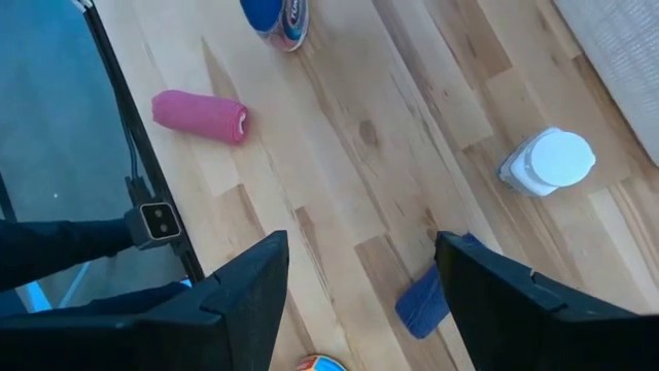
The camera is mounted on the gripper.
If the arm picks up the blue roll seen at (x=421, y=302) and sets it down on the white-capped bottle seen at (x=549, y=163), is its sideways motion in the image rightward?
Yes
If a spotlight sweeping sideways lit the blue roll seen at (x=421, y=302) first and then the white-capped bottle seen at (x=549, y=163), which way was it moving, left or right?
Right
